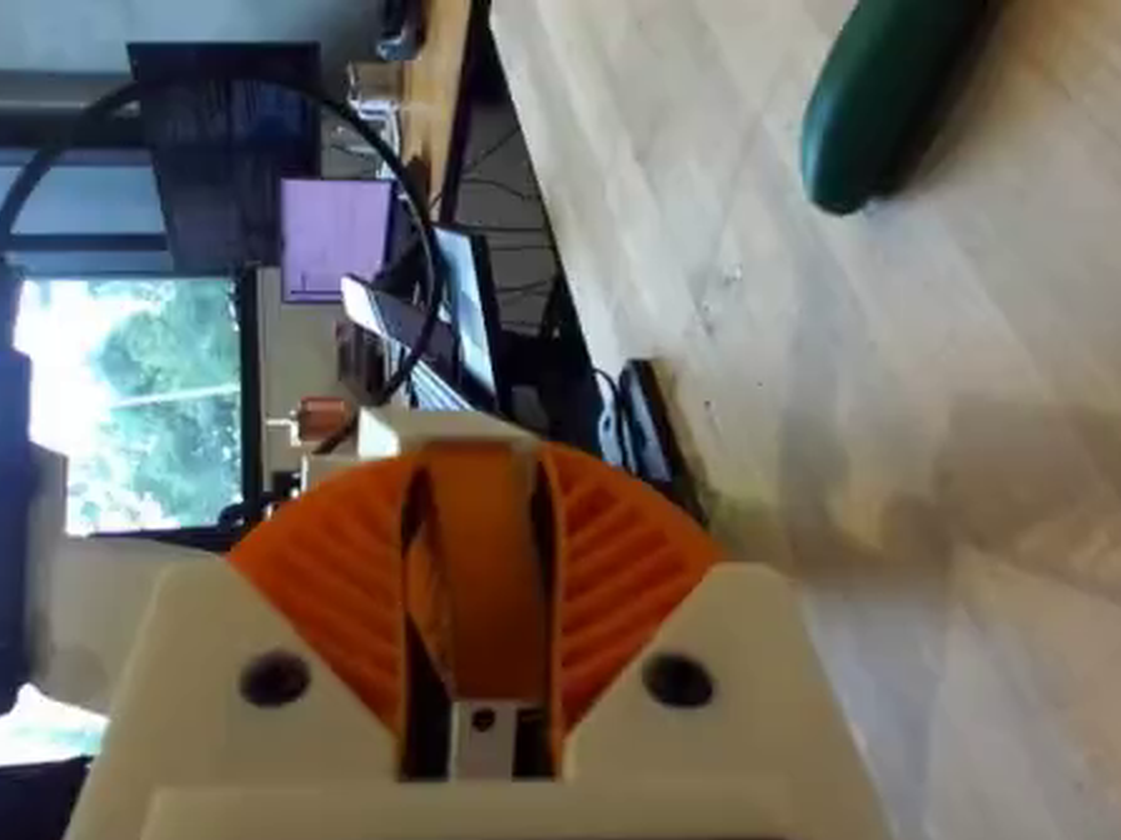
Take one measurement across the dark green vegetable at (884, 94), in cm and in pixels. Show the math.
True span ~ 3.9 cm
Edges: (825, 66), (941, 121)
Apparent span = sqrt((941 - 825)**2 + (121 - 66)**2) = 128 px
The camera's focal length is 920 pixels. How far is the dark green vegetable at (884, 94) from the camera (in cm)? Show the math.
Depth = focal length * true span / apparent span = 920 * 3.9 / 128 = 28.0 cm
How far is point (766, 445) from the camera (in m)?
0.382
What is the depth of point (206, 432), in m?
3.248
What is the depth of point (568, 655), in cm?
12.1
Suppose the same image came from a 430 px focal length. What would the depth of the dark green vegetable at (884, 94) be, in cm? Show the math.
Depth = focal length * true span / apparent span = 430 * 3.9 / 128 = 13.1 cm
